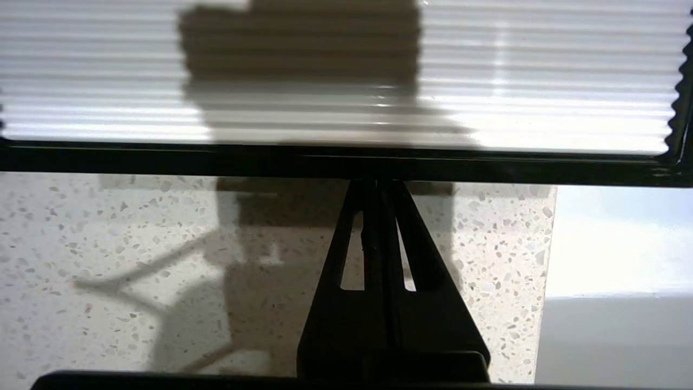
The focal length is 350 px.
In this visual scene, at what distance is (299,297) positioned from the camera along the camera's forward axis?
0.620 feet

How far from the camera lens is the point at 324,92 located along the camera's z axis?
107 millimetres

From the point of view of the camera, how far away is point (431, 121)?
0.108 m

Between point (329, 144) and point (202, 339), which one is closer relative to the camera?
point (329, 144)

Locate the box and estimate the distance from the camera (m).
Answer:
[162, 162], 0.107 m

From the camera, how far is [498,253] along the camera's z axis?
0.183 m

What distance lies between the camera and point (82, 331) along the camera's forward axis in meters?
0.193

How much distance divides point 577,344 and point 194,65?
0.994 ft

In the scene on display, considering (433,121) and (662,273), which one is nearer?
(433,121)

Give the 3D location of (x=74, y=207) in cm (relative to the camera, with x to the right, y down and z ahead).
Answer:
(-14.0, 0.5, 18.0)

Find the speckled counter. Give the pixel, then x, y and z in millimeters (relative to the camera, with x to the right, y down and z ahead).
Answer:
[81,244], at (-139, 25, 184)

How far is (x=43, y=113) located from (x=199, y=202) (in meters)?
0.078

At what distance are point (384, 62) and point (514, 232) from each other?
0.400 feet

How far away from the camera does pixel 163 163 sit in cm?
10.7

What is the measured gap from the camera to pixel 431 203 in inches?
7.01

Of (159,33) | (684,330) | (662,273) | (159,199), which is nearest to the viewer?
(159,33)

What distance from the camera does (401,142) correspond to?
0.108 meters

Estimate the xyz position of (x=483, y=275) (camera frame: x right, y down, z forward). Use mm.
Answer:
(73, 41, 186)

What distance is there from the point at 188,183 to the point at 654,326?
0.355 m
